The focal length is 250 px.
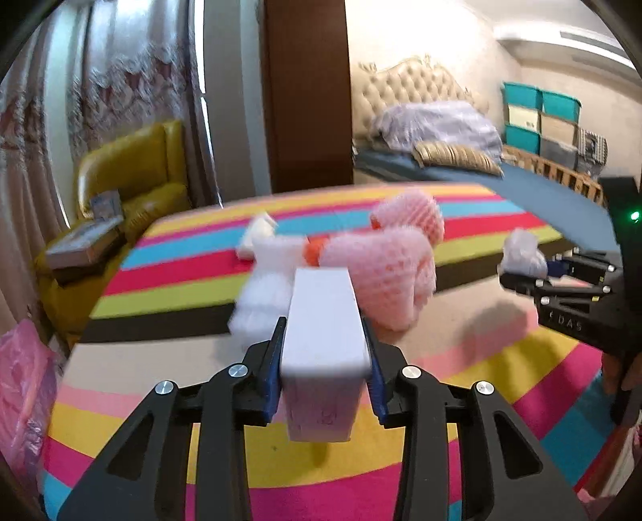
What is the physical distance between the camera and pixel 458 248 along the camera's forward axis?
28.6 cm

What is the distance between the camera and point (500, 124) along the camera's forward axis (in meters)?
2.217

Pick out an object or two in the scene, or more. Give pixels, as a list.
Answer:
- box (321, 321)

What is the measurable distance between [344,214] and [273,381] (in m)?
0.333

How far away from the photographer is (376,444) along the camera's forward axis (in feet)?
0.383

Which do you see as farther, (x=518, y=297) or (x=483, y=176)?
(x=483, y=176)

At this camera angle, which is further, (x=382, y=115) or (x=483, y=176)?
(x=382, y=115)

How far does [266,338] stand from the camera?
16.4 centimetres

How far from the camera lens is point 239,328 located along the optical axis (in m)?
0.169

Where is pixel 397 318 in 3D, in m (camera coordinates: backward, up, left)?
(-0.166, -0.038, -0.052)

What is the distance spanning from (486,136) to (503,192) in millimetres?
1044

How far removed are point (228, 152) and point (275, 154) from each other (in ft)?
2.765

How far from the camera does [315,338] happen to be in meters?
0.090

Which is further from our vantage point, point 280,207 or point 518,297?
point 280,207

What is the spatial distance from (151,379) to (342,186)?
0.753 m

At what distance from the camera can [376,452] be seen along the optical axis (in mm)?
113

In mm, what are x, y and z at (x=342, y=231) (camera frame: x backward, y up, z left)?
(-334, 45, -27)

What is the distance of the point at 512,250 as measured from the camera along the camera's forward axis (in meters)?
0.163
